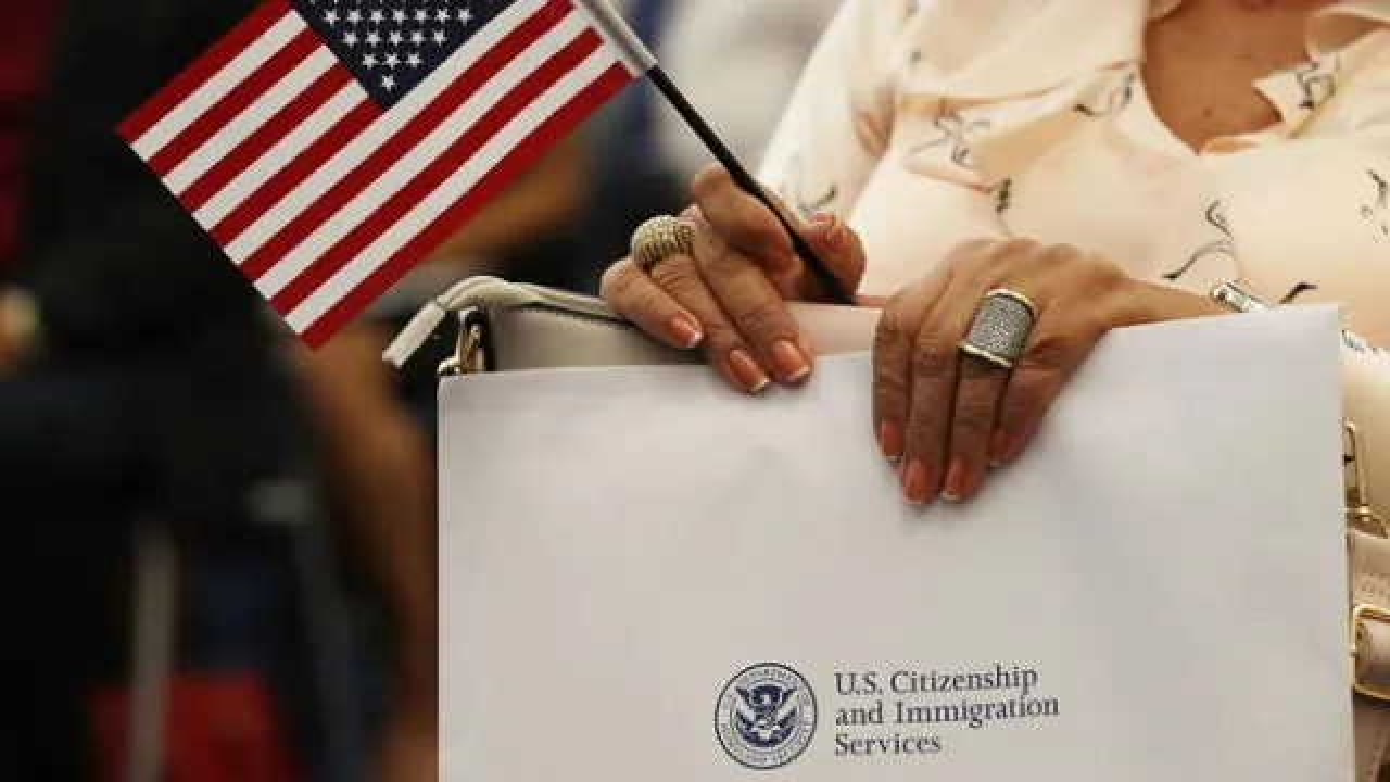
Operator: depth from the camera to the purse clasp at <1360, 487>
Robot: It's 1.46 metres away.
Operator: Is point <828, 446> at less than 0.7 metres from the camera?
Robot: No.
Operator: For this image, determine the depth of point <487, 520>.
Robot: It's 1.50 metres away.
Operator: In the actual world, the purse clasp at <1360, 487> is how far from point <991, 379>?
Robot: Around 0.14 metres, point to point.
